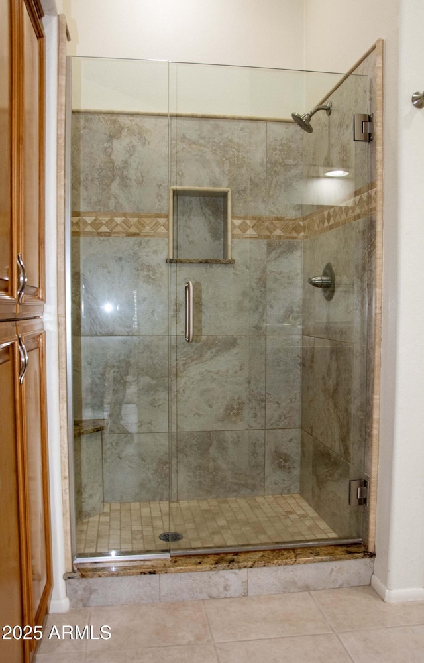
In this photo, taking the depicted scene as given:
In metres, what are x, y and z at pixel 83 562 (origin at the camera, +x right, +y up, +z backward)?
(-0.47, -0.85, -1.98)

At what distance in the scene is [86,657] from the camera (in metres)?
1.66

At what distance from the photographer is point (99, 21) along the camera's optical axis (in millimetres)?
2760

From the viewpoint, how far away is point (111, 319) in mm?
2041

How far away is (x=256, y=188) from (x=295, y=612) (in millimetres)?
1576

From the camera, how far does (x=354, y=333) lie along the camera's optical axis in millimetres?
2129

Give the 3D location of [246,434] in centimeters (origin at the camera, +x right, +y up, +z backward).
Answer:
(14, -42, -217)

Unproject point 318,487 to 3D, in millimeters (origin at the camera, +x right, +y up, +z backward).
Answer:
(443, -647, -2215)

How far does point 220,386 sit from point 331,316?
1.74ft

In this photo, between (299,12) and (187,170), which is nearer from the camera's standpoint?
(187,170)

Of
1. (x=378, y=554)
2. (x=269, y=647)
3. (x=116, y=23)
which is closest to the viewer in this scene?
(x=269, y=647)

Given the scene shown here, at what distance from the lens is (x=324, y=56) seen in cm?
260

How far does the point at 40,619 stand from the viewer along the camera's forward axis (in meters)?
1.57

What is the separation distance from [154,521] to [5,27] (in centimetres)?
169

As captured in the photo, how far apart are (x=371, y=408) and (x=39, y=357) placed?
124 centimetres

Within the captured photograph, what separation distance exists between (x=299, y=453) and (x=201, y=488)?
44cm

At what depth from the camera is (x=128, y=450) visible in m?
2.08

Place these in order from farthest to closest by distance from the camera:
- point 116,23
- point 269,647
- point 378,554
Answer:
point 116,23, point 378,554, point 269,647

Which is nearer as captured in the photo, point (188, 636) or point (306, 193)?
point (188, 636)

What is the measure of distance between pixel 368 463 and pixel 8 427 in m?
1.42

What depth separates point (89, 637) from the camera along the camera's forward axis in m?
1.75

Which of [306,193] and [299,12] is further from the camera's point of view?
[299,12]

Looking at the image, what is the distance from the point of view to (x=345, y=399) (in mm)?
2164
